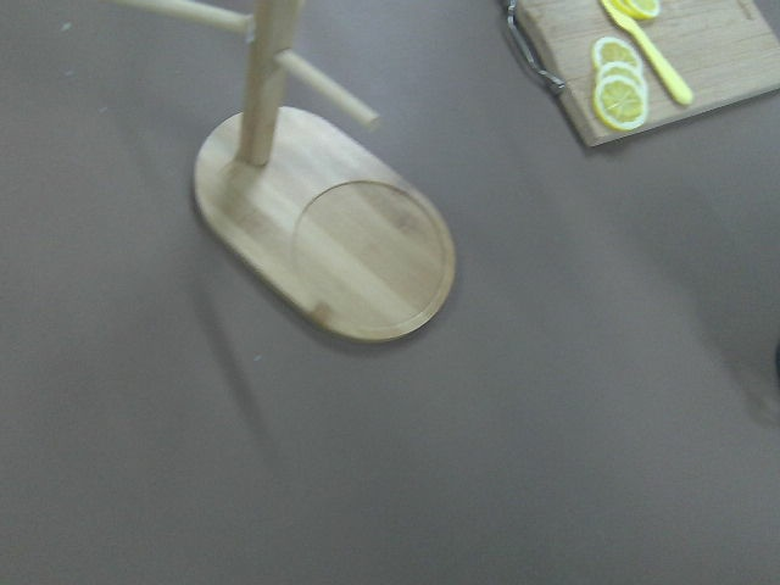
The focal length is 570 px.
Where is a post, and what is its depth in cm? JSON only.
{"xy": [263, 115], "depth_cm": 38.0}
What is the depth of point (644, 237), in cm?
52.6
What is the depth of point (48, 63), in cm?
41.9
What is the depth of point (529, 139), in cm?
52.6
